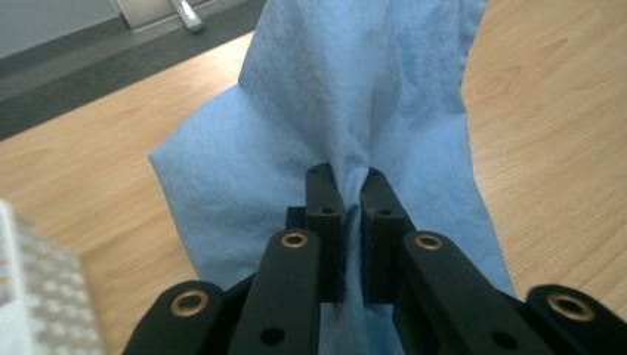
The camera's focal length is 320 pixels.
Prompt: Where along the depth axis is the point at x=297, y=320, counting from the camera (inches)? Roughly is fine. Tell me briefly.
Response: 2 inches.

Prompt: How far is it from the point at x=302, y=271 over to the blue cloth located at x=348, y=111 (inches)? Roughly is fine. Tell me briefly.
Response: About 2 inches, straight-line.

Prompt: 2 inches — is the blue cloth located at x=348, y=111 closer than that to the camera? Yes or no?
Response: no

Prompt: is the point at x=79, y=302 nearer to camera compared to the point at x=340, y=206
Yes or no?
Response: no

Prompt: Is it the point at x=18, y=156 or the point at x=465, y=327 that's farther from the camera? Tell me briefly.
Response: That would be the point at x=18, y=156.

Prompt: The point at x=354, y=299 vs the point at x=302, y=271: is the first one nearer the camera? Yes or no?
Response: no

